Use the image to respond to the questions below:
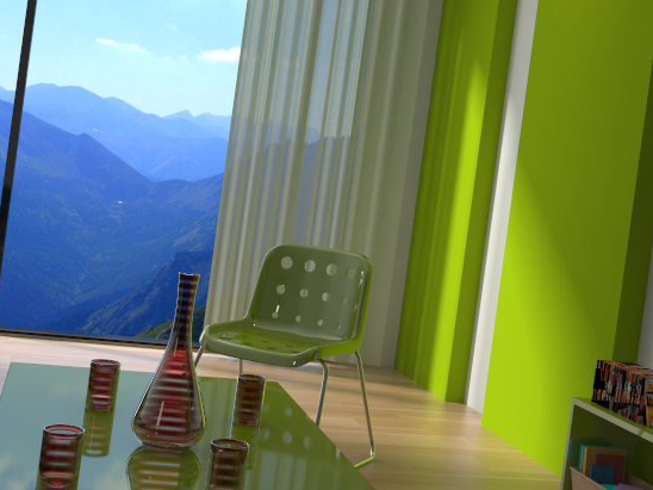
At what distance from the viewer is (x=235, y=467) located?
2054 mm

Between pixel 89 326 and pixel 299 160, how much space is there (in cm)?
668

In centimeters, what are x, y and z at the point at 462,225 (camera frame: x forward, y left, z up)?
(537, -70, 10)

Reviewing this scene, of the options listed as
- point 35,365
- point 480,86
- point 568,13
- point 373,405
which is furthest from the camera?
point 480,86

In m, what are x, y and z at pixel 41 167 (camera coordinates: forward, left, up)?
(11.65, 3.06, 0.84)

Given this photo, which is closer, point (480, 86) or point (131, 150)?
point (480, 86)

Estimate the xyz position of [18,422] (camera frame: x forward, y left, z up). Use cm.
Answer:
(254, 71, -41)

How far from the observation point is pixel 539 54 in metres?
4.69

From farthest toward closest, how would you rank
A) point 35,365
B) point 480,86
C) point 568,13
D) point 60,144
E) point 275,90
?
point 60,144, point 275,90, point 480,86, point 568,13, point 35,365

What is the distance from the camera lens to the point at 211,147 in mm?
11929

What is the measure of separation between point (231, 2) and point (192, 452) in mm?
9947

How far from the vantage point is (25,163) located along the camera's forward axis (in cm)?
1161

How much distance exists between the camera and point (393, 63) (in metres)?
5.91

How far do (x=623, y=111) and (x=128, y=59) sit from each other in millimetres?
8689

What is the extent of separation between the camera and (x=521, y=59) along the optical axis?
5.14 meters

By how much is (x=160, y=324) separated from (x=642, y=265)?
28.9 feet

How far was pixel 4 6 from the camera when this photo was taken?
37.4ft

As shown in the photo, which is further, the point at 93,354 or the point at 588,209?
the point at 93,354

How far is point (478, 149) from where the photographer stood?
17.3ft

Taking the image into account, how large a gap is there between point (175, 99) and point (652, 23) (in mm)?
8664

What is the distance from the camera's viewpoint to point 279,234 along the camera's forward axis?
5.87 meters

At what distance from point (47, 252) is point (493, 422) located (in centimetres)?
800

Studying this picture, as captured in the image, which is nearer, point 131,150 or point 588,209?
point 588,209
